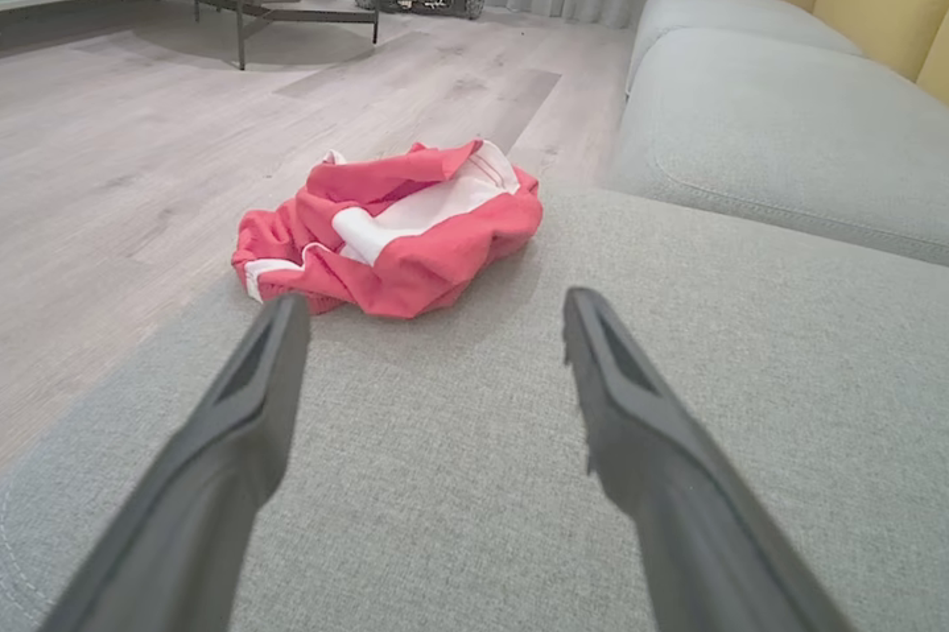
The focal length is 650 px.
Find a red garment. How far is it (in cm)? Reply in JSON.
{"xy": [393, 224], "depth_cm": 35.7}
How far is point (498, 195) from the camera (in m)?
0.390
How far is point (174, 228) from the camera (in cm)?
115.7
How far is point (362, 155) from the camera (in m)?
1.546
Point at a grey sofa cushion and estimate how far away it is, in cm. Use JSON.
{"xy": [780, 136], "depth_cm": 78.2}
